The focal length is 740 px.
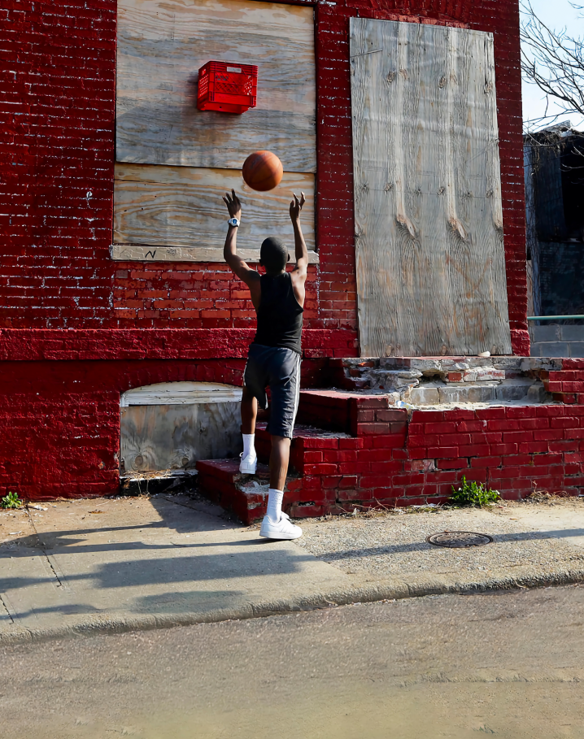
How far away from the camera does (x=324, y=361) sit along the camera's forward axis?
24.4 ft

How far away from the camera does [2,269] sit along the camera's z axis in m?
6.56

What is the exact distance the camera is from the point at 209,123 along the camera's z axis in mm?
7170

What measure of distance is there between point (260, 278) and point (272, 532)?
1.85 m

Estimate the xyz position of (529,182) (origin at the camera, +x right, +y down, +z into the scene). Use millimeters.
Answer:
(8215, -6457, 25507)

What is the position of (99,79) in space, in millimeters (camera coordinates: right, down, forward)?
(-1766, -2668, 6865)

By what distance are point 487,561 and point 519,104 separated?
18.3 ft

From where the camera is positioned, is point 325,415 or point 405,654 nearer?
point 405,654

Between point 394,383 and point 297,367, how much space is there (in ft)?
4.79

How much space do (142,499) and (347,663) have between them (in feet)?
12.2

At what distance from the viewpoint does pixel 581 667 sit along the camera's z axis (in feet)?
10.4

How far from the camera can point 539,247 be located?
82.8ft

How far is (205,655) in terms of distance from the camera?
3418 mm

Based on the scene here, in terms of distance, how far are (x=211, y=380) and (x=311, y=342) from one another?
41.2 inches

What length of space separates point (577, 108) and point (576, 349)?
6503 mm

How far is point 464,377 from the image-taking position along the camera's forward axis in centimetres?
678

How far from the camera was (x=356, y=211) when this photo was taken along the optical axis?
7.49 metres

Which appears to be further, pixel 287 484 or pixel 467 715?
pixel 287 484

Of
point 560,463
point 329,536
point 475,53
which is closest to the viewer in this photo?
point 329,536

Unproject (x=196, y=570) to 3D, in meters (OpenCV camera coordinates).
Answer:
(-0.58, 1.22, 4.52)

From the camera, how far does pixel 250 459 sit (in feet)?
18.7

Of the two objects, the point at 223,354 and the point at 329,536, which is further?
the point at 223,354

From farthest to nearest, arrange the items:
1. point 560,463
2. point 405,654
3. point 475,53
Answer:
point 475,53 > point 560,463 > point 405,654
